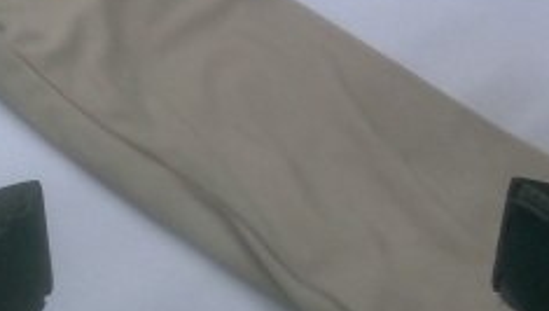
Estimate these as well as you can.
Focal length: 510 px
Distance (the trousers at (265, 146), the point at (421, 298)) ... 9.3 centimetres
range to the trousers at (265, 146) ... 23.7 centimetres
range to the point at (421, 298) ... 19.6 centimetres
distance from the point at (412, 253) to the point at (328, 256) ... 3.5 centimetres
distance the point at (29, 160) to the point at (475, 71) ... 25.2 centimetres
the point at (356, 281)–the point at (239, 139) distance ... 8.4 centimetres
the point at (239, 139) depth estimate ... 23.7 centimetres
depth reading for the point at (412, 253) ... 20.9 centimetres
